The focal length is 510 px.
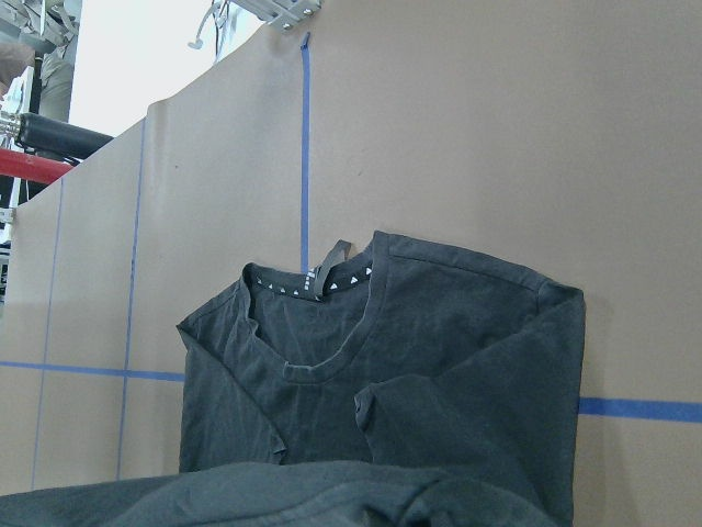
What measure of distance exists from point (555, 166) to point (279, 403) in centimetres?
32.0

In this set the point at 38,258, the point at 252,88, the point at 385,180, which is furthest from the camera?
the point at 38,258

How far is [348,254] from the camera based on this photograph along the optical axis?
44.5 cm

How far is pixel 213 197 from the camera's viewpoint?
624 mm

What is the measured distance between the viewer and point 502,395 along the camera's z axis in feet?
1.022

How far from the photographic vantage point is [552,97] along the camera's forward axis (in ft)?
1.088

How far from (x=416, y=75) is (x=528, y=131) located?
12.0cm

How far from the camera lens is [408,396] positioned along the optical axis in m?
0.368

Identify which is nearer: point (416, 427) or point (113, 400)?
point (416, 427)

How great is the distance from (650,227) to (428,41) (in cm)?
23.1

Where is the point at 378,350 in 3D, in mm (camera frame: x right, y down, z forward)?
(21, 70, 402)

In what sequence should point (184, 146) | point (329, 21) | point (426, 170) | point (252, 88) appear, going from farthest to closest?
1. point (184, 146)
2. point (252, 88)
3. point (329, 21)
4. point (426, 170)

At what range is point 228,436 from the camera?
1.740ft

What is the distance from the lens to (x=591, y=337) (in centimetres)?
29.6

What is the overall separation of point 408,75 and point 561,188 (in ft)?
0.564

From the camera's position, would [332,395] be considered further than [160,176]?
No

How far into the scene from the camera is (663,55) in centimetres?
28.9

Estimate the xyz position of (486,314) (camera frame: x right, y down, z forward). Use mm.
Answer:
(87, 34, 330)

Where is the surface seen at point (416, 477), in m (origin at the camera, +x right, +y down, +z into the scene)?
(0.017, 0.056, 0.133)

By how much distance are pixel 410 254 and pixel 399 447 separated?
5.66 inches

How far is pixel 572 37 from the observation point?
328 mm

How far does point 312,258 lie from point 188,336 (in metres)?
0.207

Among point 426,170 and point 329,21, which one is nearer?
point 426,170
